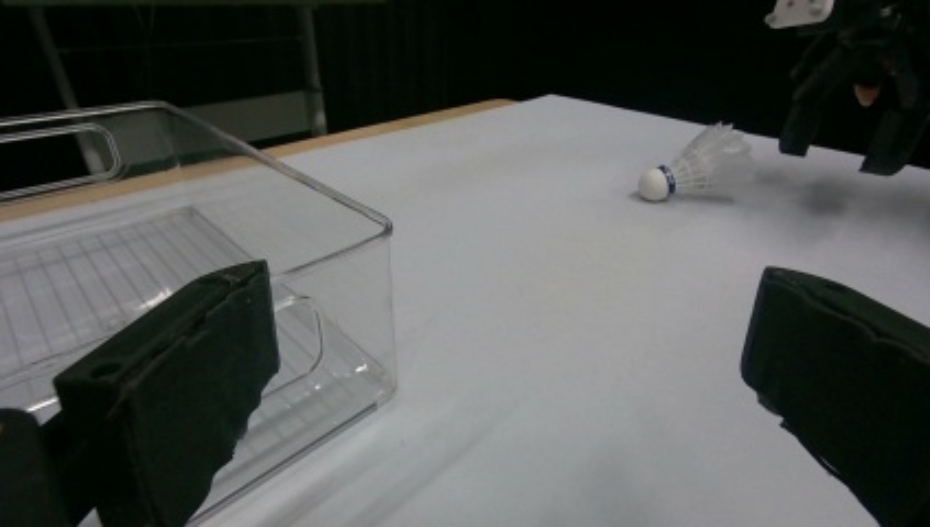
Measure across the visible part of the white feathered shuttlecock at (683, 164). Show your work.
True size ≈ 9.2 cm
Edge pixels: (641, 176), (749, 146)
Size in pixels = √((749 − 641)² + (176 − 146)²) = 112 px
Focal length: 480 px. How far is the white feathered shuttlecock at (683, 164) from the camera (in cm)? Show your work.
Distance from the camera = focal length × true size / size in pixels = 480 × 9.2 / 112 = 39.4 cm
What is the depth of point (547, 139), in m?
0.527
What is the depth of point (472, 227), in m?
0.341
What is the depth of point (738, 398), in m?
0.205
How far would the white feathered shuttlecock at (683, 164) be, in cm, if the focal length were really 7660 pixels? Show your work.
Distance from the camera = focal length × true size / size in pixels = 7660 × 9.2 / 112 = 629.2 cm
